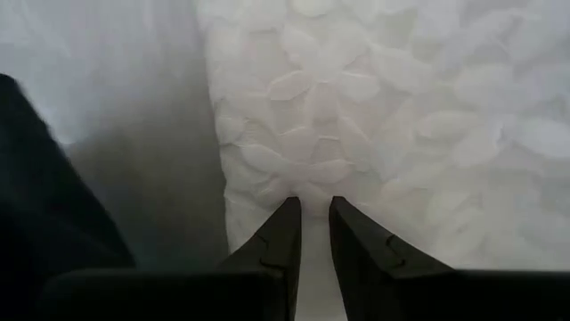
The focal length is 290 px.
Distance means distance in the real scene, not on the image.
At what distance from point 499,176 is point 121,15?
15.0 centimetres

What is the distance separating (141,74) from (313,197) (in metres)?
0.080

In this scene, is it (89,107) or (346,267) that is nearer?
(346,267)

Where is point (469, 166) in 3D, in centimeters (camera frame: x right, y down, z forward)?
(6.6, 0.2, 10.3)

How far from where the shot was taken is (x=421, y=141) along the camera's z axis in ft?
0.334

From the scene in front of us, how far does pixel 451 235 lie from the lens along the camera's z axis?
4.26 inches

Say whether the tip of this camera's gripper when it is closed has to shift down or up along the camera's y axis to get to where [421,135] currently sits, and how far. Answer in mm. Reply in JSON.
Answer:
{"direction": "up", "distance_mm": 28}

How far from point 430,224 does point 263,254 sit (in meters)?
0.074

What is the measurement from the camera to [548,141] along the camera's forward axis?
9.9cm

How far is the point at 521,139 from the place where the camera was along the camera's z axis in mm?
99

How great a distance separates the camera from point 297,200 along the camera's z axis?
0.330 feet

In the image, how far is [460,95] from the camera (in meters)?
0.098

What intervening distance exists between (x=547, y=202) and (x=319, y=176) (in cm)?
8.3

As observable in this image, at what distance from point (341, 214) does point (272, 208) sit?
1.24 inches

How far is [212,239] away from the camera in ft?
0.396

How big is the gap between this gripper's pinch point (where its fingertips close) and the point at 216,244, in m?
0.045

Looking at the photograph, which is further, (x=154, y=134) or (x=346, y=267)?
(x=154, y=134)

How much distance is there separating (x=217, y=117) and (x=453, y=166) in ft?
0.288

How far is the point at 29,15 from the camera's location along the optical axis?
10.7cm

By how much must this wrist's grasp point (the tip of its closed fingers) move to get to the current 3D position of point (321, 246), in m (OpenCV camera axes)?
(0.003, 0.015, 0.003)

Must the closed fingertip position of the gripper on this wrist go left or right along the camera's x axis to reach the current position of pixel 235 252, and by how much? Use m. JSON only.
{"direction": "left", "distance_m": 0.022}

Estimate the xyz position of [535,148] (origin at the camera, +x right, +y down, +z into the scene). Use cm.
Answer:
(8.7, -0.5, 9.9)

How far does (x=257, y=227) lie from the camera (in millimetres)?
112

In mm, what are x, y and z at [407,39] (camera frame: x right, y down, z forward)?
(41, -41, 96)
